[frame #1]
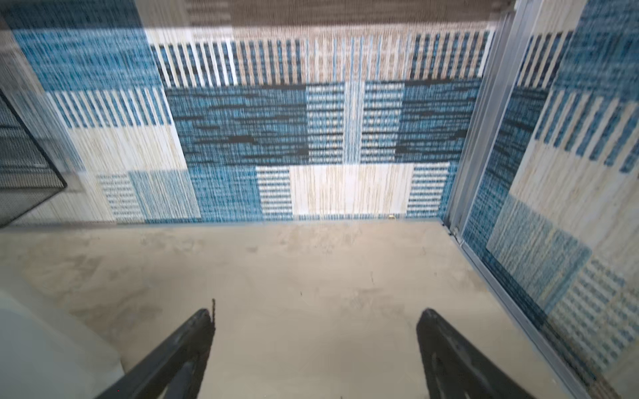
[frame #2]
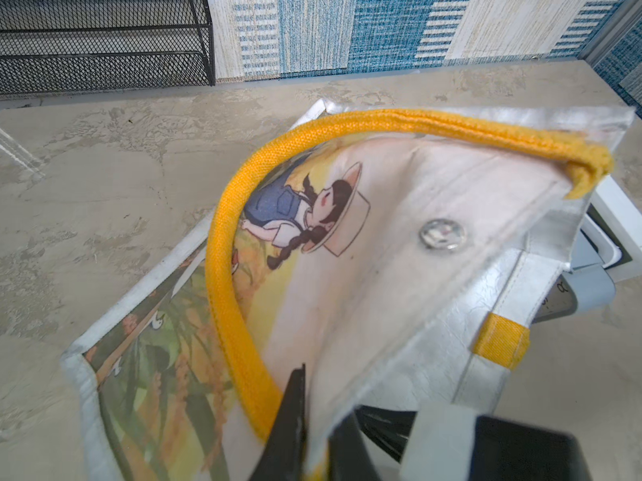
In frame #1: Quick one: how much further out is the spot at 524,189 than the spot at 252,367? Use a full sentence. The spot at 524,189 is more remote from the camera than the spot at 252,367 by 8.0cm.
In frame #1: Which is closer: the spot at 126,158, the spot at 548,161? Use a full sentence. Looking at the spot at 126,158 and the spot at 548,161, the camera sits closer to the spot at 548,161.
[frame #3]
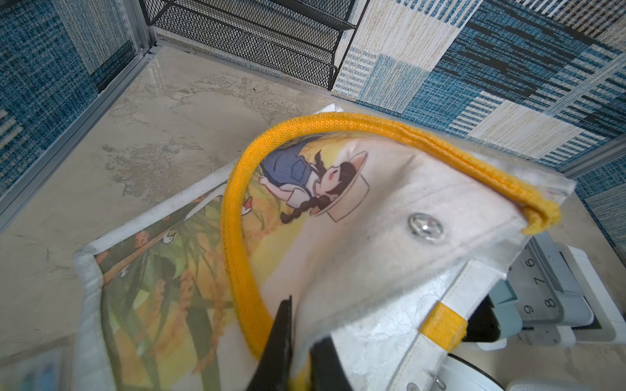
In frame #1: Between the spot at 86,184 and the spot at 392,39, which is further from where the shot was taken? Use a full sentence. Of the spot at 392,39 and the spot at 86,184, the one with the larger depth is the spot at 86,184.
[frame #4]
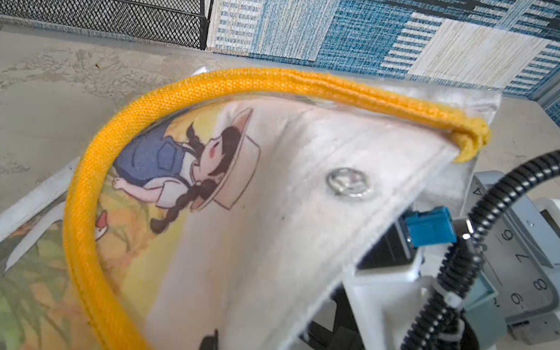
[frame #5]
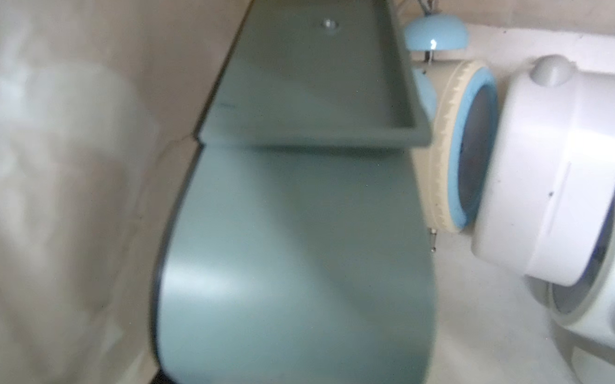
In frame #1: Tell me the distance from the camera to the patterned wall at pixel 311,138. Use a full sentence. The patterned wall at pixel 311,138 sits 44.0cm from the camera.
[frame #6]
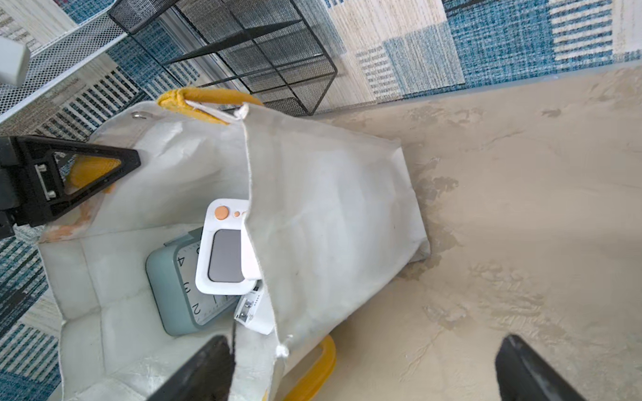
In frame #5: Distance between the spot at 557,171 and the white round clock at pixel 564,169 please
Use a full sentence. distance from the spot at 557,171 to the white round clock at pixel 564,169 is roughly 0.2cm
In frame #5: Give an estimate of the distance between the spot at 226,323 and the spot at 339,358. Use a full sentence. Taking depth into account, the spot at 226,323 and the spot at 339,358 are 1.8cm apart.
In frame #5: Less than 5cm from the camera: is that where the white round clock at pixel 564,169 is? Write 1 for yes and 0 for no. 0
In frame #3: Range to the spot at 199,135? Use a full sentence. From where the picture was taken, the spot at 199,135 is about 38.0cm away.
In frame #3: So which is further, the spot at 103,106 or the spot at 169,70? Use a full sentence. Of the spot at 103,106 and the spot at 169,70, the one with the larger depth is the spot at 169,70.
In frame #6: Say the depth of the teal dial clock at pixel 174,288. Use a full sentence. The distance between the lens and the teal dial clock at pixel 174,288 is 38.7cm.
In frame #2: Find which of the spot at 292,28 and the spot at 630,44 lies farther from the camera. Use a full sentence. Of the two, the spot at 292,28 and the spot at 630,44, the farther is the spot at 630,44.
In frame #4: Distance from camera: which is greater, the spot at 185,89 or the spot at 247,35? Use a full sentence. As for the spot at 185,89 and the spot at 247,35, the farther away is the spot at 247,35.
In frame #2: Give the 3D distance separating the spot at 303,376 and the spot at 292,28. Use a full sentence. Measured in 3D, the distance from the spot at 303,376 to the spot at 292,28 is 51.3cm.
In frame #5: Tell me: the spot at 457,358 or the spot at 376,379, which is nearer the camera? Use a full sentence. The nearer to the camera, of the spot at 457,358 and the spot at 376,379, is the spot at 376,379.
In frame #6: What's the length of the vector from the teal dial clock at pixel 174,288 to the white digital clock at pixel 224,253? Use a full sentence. The estimated distance from the white digital clock at pixel 224,253 to the teal dial clock at pixel 174,288 is 6.7cm.
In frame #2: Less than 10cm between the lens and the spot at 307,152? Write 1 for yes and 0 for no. 0
